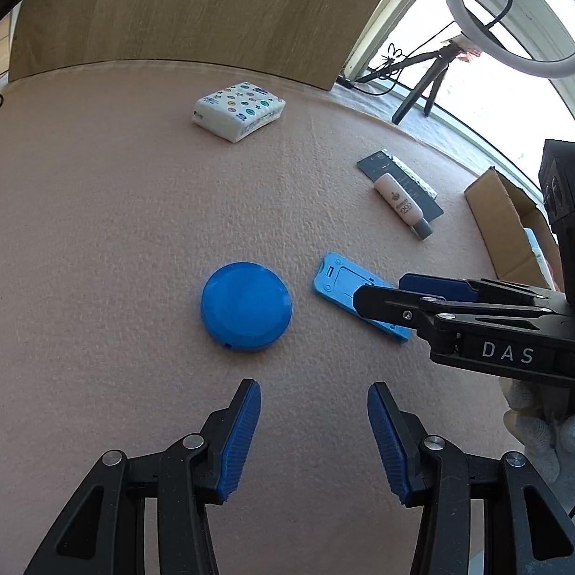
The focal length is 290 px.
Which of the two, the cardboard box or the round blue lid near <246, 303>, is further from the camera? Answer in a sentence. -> In terms of distance to the camera, between the cardboard box and the round blue lid near <246, 303> the larger belongs to the cardboard box.
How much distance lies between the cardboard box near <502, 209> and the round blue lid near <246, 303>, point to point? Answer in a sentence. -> The cardboard box near <502, 209> and the round blue lid near <246, 303> sit about 0.333 m from each other.
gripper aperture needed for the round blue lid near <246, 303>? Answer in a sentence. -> The width of the round blue lid near <246, 303> is 0.049 m.
